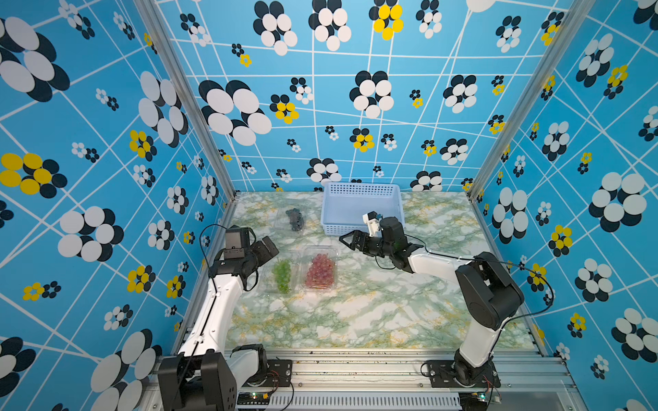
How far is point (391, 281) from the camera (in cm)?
94.5
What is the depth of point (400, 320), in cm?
85.5
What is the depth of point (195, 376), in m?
0.434
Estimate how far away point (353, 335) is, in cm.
82.7
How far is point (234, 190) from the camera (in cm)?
125.7
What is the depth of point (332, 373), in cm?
76.9
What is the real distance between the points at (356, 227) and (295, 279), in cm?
31.1
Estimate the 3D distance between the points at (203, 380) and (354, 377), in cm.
49.7
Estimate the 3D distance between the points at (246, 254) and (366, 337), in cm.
46.8
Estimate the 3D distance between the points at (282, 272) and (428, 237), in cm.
61.5
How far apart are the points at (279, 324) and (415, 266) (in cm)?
49.3
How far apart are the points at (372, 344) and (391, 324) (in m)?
0.096
